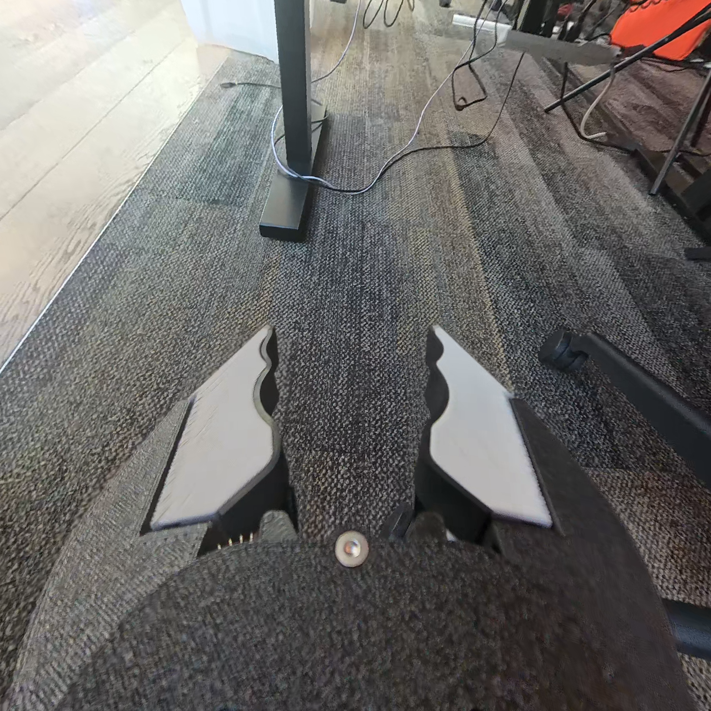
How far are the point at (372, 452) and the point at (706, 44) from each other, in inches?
about 122.8 inches
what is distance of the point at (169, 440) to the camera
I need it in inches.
about 3.0 inches
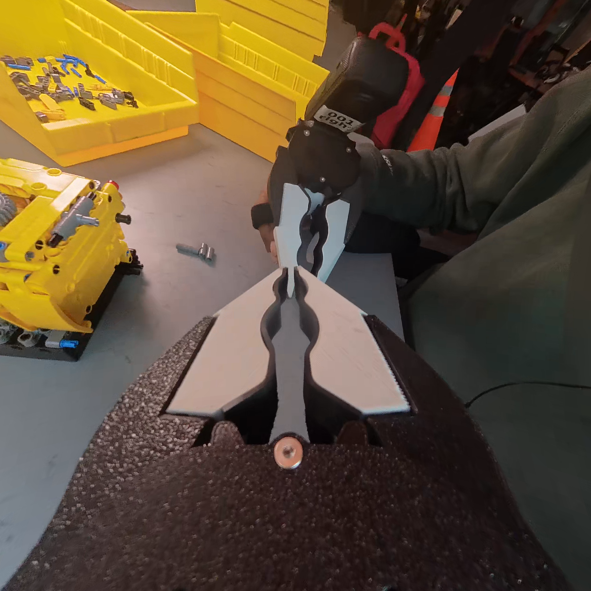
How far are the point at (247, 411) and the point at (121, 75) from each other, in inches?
about 22.9 inches
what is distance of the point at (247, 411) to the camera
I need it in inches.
about 2.6 inches
